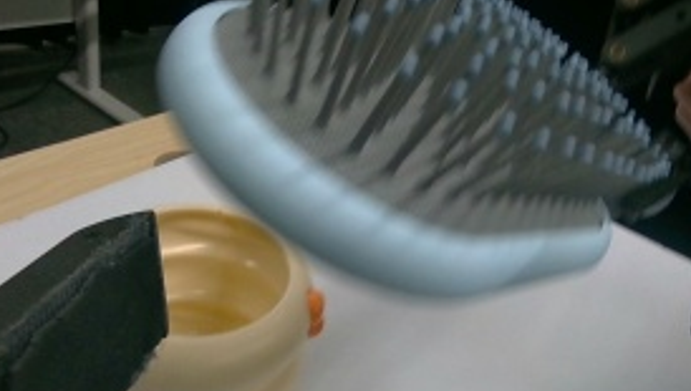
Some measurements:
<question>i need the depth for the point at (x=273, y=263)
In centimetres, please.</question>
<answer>25.7cm</answer>
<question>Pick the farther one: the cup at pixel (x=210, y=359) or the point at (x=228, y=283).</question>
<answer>the point at (x=228, y=283)</answer>
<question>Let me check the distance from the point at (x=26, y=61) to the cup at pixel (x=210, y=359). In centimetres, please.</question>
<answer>205.8cm</answer>
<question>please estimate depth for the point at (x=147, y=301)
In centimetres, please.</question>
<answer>9.9cm</answer>
